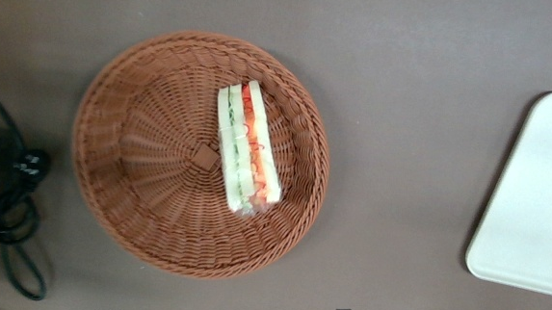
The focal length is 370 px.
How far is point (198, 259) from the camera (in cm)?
47.0
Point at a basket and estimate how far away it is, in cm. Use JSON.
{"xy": [144, 172], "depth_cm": 46.7}
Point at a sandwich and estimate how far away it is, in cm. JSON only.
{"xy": [248, 147], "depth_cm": 37.9}
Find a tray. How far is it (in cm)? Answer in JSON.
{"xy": [548, 210], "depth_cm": 48.9}
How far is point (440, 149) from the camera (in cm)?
47.0
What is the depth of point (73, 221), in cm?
50.3
